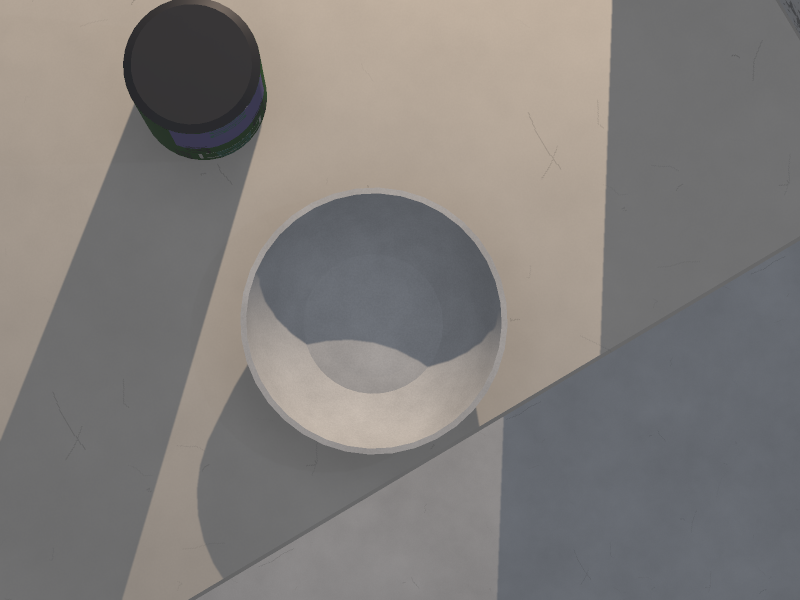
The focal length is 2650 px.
The range from the camera to the can at (196, 78) is 1.3 m.
The scene depth at the surface at (169, 120) is 1.3 m.
In camera coordinates, the surface at (146, 64) has a depth of 1.3 m.
Of the surface at (451, 132) and the surface at (757, 342), the one with the larger depth is the surface at (757, 342).
